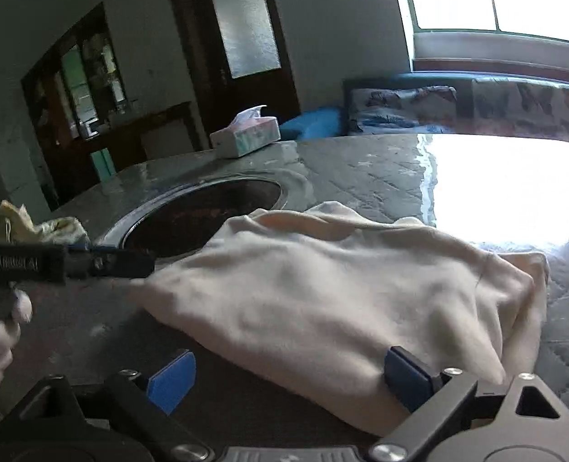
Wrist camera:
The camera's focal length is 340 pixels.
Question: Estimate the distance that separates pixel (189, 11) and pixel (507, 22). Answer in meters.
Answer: approx. 2.50 m

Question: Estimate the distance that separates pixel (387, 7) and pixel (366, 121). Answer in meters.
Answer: approx. 0.79 m

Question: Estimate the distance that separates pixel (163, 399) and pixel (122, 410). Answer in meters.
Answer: approx. 0.03 m

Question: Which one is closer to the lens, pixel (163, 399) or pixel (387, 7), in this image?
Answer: pixel (163, 399)

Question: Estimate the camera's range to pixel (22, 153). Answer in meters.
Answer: approx. 3.36 m

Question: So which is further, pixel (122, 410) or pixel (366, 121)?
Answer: pixel (366, 121)

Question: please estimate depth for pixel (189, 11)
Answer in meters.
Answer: approx. 2.27 m

